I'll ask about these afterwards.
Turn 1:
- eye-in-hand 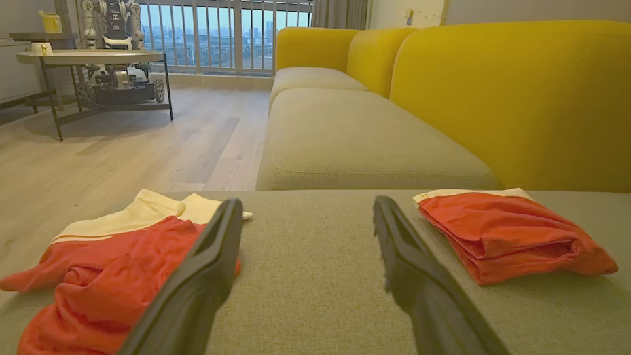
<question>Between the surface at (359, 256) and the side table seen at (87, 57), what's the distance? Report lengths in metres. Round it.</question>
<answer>I get 2.0 m.</answer>
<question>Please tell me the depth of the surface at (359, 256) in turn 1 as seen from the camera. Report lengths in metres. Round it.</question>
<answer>The surface at (359, 256) in turn 1 sits about 0.4 m away.</answer>
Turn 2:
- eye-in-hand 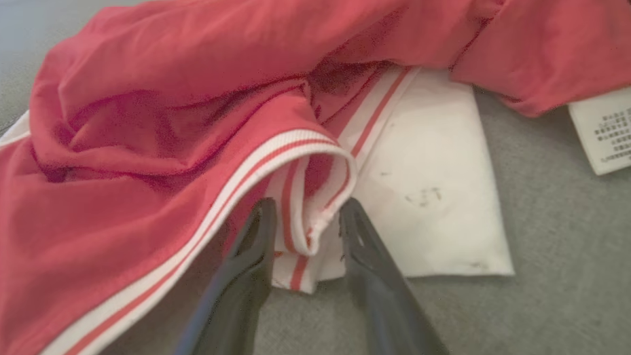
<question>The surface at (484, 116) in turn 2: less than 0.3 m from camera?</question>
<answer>Yes.</answer>
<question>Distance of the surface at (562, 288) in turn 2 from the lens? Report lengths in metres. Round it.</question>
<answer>Roughly 0.1 m from the viewpoint.</answer>
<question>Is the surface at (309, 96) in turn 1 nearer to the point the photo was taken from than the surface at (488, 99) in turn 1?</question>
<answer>No.</answer>
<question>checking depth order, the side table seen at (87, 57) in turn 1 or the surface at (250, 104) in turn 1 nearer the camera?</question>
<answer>The side table seen at (87, 57) in turn 1 is the nearer one.</answer>
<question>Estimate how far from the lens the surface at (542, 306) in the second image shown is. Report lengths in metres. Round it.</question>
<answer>0.1 m from the camera.</answer>
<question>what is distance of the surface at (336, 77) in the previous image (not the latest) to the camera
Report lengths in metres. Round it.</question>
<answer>Somewhere near 2.2 m.</answer>
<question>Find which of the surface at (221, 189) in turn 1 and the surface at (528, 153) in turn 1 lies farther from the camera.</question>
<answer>Probably the surface at (221, 189) in turn 1.</answer>
